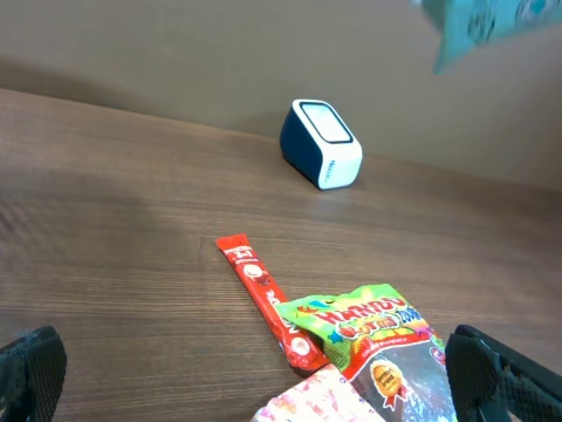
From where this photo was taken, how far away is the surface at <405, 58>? 63.4 centimetres.
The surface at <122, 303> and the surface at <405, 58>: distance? 57.5 centimetres.
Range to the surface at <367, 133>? 70.4 centimetres.
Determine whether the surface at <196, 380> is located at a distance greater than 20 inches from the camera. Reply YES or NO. NO.
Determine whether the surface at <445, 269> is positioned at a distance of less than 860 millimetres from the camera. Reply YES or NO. YES.
